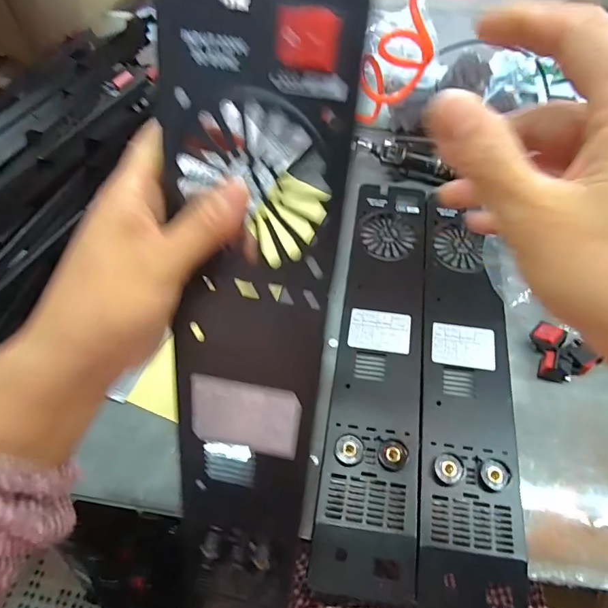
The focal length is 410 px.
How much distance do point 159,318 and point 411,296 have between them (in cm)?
35.5

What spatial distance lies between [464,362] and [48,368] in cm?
39.2

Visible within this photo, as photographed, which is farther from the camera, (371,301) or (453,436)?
(371,301)

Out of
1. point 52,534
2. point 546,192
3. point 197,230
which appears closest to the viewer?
point 546,192

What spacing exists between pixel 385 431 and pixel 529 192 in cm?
32.4

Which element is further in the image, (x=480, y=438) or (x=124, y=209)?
(x=480, y=438)

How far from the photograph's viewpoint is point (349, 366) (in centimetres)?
45.5

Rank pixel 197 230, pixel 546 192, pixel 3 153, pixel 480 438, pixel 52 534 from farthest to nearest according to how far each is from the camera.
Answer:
1. pixel 3 153
2. pixel 480 438
3. pixel 52 534
4. pixel 197 230
5. pixel 546 192

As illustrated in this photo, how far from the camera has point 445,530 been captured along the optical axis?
360 millimetres

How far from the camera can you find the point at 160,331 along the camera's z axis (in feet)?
0.712

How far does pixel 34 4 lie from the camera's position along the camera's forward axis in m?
0.587

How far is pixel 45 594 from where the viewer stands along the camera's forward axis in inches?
39.72

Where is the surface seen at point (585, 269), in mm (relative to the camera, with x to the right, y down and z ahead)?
(93, -11, 128)

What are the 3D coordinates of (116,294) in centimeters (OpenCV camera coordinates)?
(-8.4, -0.4, 19.0)

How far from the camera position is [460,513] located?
365 mm

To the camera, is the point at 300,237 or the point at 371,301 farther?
the point at 371,301

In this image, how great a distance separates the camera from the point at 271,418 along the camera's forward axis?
0.262m

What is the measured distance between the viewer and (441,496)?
375mm

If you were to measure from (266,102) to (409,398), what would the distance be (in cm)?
33.4

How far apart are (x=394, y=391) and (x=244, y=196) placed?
304 mm

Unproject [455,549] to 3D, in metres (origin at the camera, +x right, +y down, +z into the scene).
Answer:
(0.139, 0.225, 0.351)

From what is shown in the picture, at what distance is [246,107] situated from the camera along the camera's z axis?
0.199m

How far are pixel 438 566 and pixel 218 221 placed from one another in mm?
353
